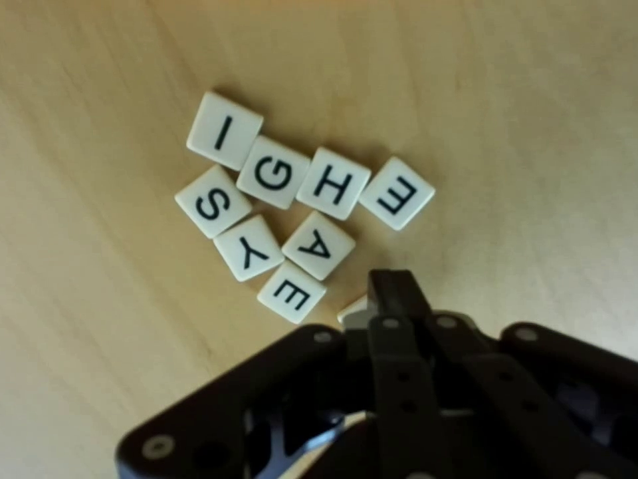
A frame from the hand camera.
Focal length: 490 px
### Length of the straight line joining pixel (46, 229) and the tile at (319, 246)?
[A] 0.190 m
[B] 0.046 m
[C] 0.093 m
[C]

### Looking at this photo, would you say pixel (379, 48) is nearer to the camera than pixel (419, 261)?
[A] Yes
[B] No
[A]

### What depth does the camera see the tile at (319, 246) at?
[A] 0.301 m
[B] 0.165 m
[B]

